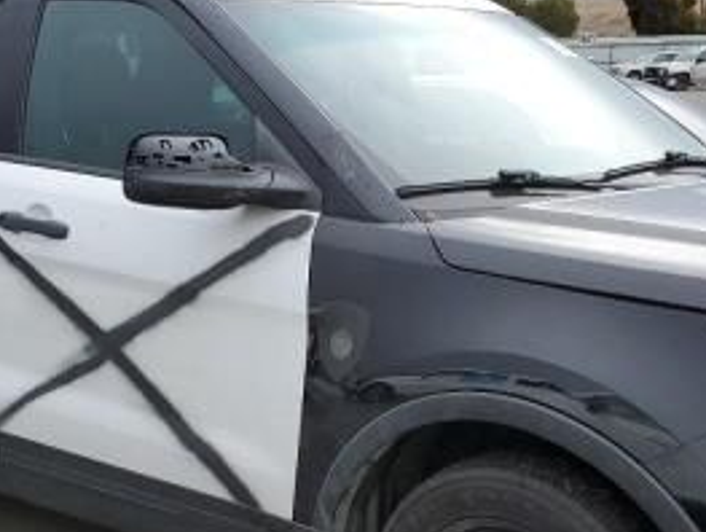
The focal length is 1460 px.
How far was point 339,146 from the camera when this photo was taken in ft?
11.1

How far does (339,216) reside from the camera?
130 inches

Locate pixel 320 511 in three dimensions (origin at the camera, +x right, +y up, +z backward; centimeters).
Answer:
(-7, -56, -334)

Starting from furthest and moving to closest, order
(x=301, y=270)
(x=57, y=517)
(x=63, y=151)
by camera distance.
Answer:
(x=57, y=517)
(x=63, y=151)
(x=301, y=270)

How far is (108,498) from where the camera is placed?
12.6 feet

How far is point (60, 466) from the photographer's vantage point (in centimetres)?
395

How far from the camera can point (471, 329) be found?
3.05m

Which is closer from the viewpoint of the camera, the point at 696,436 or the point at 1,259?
the point at 696,436

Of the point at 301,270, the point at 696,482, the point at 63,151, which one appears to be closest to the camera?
the point at 696,482

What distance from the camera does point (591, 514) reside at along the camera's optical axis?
287 cm

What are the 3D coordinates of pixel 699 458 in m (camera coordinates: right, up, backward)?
(0.65, -0.36, -2.71)

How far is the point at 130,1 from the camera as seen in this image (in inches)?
153

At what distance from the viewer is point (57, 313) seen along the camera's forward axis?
386cm

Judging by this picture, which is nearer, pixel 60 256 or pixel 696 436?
pixel 696 436

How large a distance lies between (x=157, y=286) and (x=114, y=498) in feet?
2.05

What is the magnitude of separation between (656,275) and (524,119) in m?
1.17

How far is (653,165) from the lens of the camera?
3.95 metres

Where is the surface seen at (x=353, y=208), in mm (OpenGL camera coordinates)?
(1, 127, -3291)

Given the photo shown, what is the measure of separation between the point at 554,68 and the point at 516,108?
1.55ft

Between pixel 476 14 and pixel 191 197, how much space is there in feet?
5.10

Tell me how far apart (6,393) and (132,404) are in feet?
1.68

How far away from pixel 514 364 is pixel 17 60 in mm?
1876
